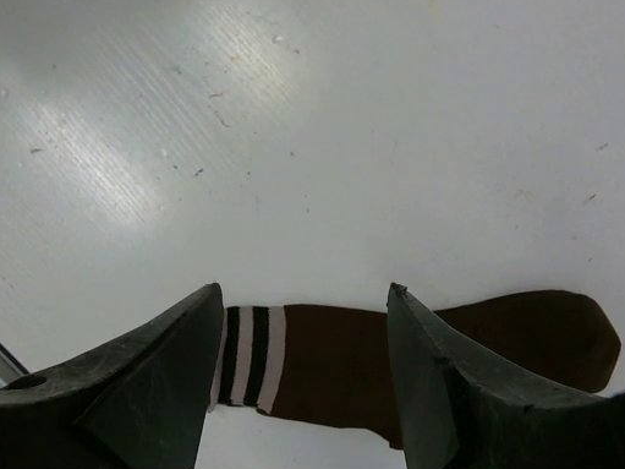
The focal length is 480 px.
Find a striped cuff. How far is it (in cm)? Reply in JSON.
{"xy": [250, 369], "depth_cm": 32.7}
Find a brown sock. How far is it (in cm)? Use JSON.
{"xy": [303, 363], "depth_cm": 32.4}
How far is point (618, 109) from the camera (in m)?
0.330
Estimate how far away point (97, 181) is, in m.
0.320
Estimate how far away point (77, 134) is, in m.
0.317
